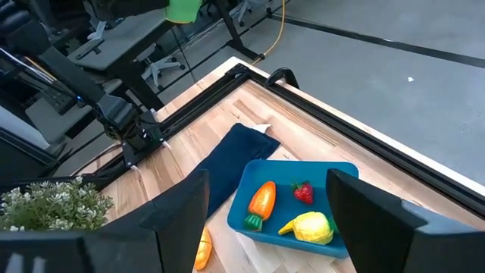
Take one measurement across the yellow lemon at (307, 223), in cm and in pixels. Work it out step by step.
Actual size: about 4.1 cm
Edge pixels: (304, 240), (310, 211)
Apparent size = sqrt((310 - 304)^2 + (240 - 211)^2) = 30 px
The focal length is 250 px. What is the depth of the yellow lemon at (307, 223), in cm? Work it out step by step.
Distance from the camera = focal length * actual size / apparent size = 250 * 4.1 / 30 = 34.2 cm
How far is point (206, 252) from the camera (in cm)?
41.5
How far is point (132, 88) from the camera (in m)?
1.036
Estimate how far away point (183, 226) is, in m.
0.074
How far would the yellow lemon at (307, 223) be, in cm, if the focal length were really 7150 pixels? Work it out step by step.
Distance from the camera = focal length * actual size / apparent size = 7150 * 4.1 / 30 = 977.2 cm
